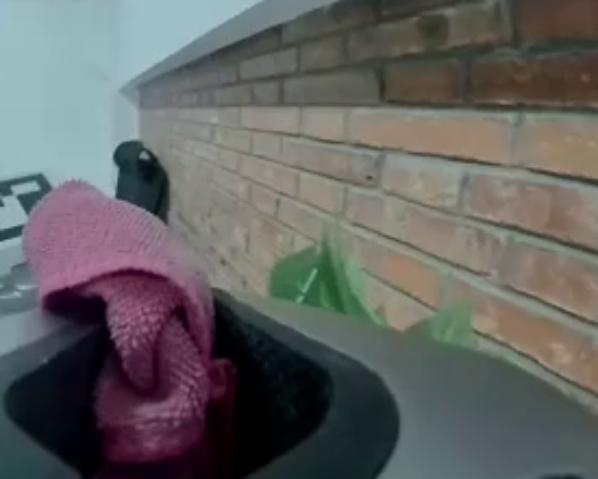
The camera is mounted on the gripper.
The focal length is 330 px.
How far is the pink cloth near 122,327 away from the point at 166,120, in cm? Best guess: 152.9 centimeters.
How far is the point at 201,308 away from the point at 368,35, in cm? Best guess: 47.9 centimeters.
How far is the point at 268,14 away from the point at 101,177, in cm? Best guess: 216.8 centimeters.
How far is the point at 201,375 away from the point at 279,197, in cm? Best guess: 62.6 centimeters.
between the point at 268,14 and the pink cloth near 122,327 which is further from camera That's the point at 268,14.
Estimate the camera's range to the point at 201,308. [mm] Approximately 90 millimeters.
